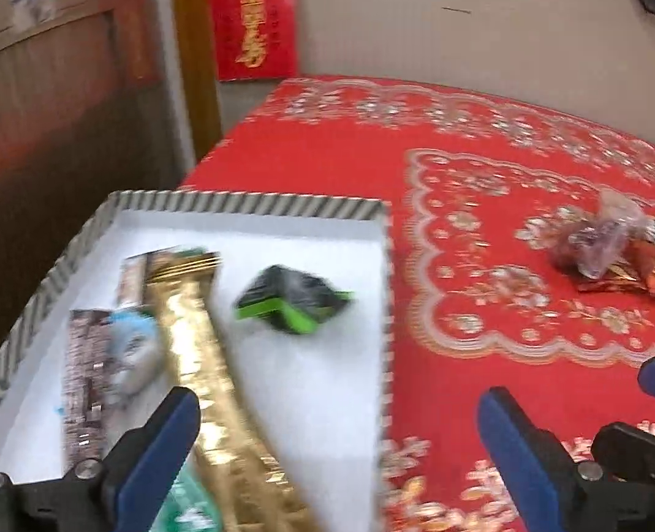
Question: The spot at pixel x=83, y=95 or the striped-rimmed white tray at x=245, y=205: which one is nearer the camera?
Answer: The striped-rimmed white tray at x=245, y=205, I think.

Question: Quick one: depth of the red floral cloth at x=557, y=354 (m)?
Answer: 0.207 m or so.

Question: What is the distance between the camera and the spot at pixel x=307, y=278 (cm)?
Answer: 20.4 cm or so.

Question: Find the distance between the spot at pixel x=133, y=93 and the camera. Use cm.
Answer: Approximately 51.9 cm.

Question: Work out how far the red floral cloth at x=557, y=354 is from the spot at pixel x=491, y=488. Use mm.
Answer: Close to 104 mm.

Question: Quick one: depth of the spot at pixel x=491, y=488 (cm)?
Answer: The depth is 15.0 cm.

